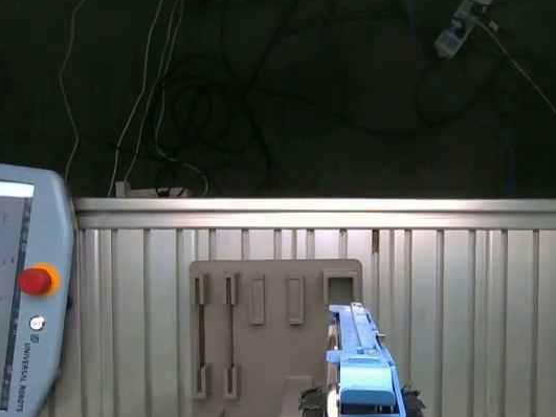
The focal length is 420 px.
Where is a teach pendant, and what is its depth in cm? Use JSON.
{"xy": [28, 298], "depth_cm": 46.2}
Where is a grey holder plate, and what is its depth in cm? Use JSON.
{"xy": [274, 329], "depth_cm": 49.6}
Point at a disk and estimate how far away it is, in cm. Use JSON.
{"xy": [358, 387], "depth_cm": 13.0}
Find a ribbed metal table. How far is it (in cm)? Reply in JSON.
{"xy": [520, 341], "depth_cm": 51.2}
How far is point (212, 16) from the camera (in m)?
1.31
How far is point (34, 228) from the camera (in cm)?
46.0
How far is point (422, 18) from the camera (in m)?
1.29
